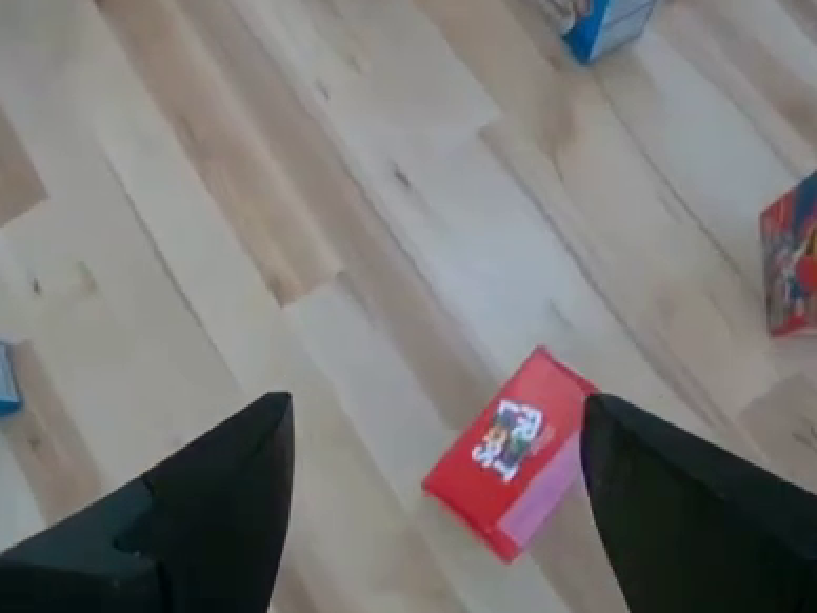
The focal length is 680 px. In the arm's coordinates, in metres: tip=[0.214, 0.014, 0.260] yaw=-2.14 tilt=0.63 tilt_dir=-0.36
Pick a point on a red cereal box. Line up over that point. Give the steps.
Red cereal box: at (504, 475)
Where the gripper would land: (467, 460)
Gap right in the image ≈ 0.014 m
Gap up in the image ≈ -0.004 m
Image right, in the arm's axes = (cos(yaw), sin(yaw)) = (cos(-2.14), sin(-2.14)) = (-0.539, -0.842)
Image up, in the arm's axes = (-sin(yaw), cos(yaw)) = (0.842, -0.539)
Move = gap right * image right + gap up * image up = 0.014 * (-0.539, -0.842) + (-0.004) * (0.842, -0.539) = (-0.011, -0.010) m
Goal = tip + move = (0.214, 0.014) + (-0.011, -0.010) = (0.203, 0.004) m
Length of the move = sqrt((-0.011)^2 + (-0.010)^2) = 0.015 m
Lined up before moving (within 0.02 m)? 0.015 < 0.02, so yes
